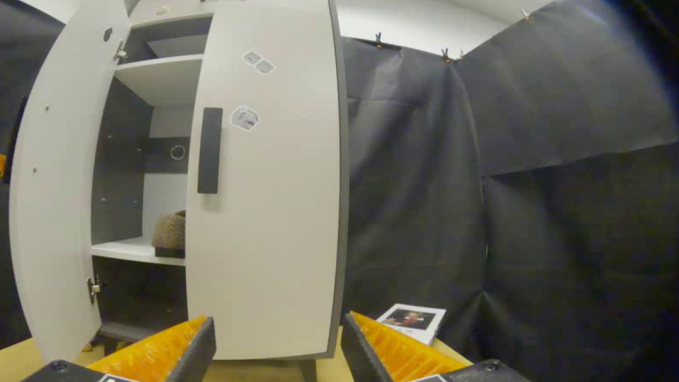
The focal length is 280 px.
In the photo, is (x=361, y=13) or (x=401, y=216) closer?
(x=401, y=216)

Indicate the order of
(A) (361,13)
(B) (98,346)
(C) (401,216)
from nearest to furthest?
(B) (98,346), (C) (401,216), (A) (361,13)

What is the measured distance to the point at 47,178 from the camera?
0.793 ft

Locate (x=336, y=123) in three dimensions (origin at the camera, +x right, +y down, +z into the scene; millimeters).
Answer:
(-1, -139, 493)

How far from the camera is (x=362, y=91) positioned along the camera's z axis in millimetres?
1108

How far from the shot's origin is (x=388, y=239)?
1063 mm

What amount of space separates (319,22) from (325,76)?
0.175m

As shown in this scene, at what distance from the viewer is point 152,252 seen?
0.412 meters

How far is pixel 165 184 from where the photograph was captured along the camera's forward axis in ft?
2.110

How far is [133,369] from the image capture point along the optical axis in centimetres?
6.1

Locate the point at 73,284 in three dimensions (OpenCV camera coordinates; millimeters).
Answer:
(-450, 181, 282)

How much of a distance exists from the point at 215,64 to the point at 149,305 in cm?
63.8

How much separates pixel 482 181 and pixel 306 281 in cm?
98.1

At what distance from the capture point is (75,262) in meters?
0.300

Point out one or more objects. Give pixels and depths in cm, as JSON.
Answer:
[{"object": "whole shoe cabinet", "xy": [239, 178], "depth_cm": 40.9}, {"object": "booklet", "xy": [412, 321], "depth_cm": 66.1}]

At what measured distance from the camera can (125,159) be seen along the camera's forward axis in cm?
51.4

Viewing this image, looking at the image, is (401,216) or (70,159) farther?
(401,216)

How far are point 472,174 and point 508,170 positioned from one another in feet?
0.589
